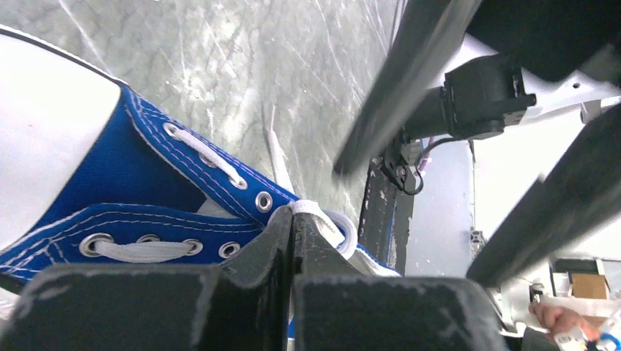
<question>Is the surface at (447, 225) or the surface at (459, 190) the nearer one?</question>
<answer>The surface at (447, 225)</answer>
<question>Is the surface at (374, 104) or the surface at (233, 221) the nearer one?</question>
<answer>The surface at (374, 104)</answer>
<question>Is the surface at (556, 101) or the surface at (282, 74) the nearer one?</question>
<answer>The surface at (282, 74)</answer>
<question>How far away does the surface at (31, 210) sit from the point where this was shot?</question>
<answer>0.092 m</answer>
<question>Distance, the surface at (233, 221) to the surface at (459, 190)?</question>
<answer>0.680 m</answer>
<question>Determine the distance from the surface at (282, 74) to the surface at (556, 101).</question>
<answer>0.276 m</answer>
